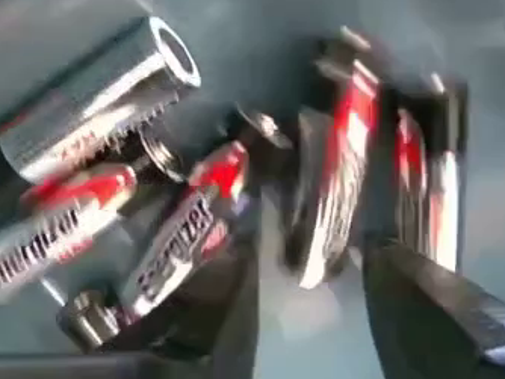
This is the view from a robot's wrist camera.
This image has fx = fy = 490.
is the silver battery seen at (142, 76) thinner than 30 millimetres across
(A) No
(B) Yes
(B)
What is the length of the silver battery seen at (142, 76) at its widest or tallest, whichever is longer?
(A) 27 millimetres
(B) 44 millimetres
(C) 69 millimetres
(B)
